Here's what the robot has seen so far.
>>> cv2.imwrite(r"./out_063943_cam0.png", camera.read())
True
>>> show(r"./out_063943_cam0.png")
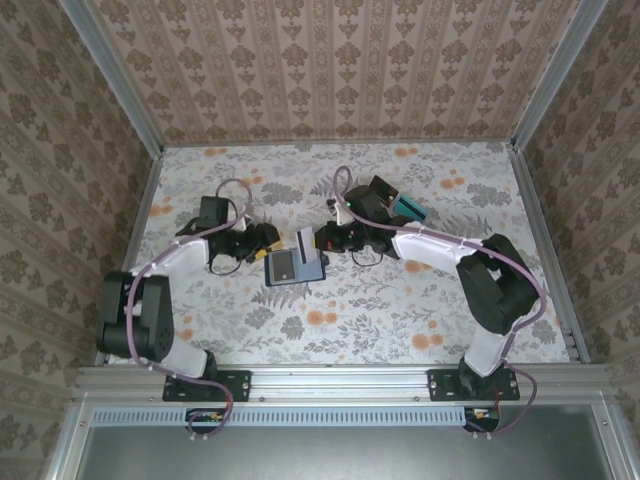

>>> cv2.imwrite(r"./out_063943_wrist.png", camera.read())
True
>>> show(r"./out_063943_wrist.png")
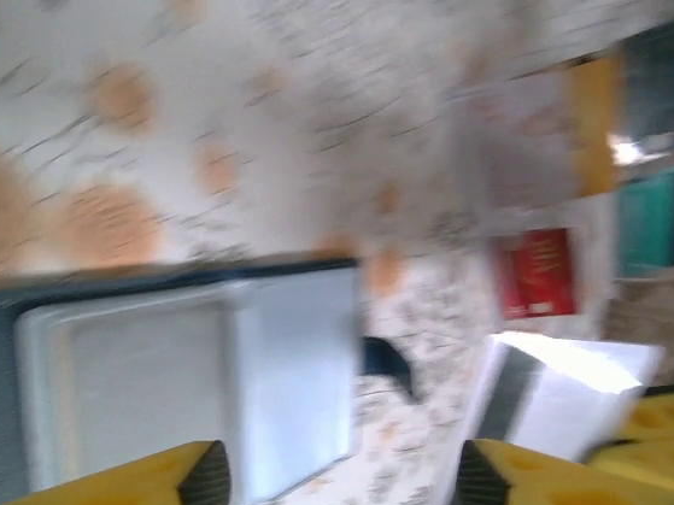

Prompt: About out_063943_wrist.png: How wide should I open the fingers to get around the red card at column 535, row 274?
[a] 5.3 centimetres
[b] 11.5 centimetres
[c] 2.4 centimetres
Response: [a] 5.3 centimetres

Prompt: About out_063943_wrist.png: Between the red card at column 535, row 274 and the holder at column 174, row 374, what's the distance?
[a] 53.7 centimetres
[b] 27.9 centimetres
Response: [b] 27.9 centimetres

